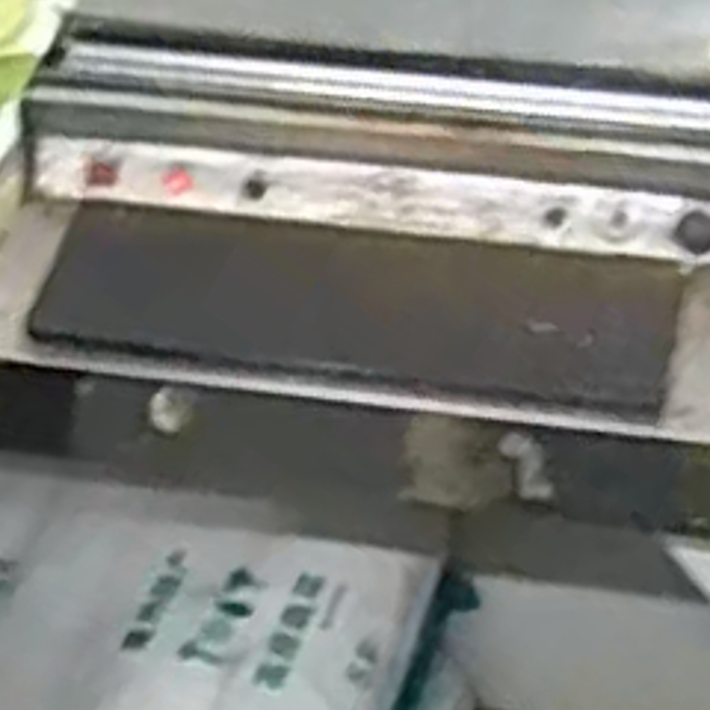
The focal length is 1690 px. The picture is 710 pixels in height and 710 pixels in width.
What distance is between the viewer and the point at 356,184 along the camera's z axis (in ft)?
3.66

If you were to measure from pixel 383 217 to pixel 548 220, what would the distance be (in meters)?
0.11

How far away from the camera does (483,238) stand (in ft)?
3.57

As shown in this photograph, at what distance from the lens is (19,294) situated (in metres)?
1.10

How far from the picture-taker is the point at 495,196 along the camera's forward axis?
1.09m

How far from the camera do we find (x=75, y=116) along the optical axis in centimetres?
113.4

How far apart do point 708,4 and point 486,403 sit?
1.479ft

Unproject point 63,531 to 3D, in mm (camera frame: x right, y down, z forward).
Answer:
(-281, 170, 1627)

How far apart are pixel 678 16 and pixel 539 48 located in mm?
104

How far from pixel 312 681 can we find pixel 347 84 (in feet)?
1.83

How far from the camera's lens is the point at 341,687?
1.46 meters

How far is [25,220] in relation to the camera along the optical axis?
114.0 cm

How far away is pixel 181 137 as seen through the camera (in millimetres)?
1131

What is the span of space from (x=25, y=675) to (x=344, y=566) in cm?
30.2

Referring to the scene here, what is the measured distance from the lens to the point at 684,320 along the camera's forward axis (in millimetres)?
1016

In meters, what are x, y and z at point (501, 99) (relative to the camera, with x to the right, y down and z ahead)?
(0.097, -0.167, 1.131)

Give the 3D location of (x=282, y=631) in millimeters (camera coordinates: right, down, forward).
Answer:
(-64, 244, 1477)

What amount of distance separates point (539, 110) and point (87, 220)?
0.992 ft
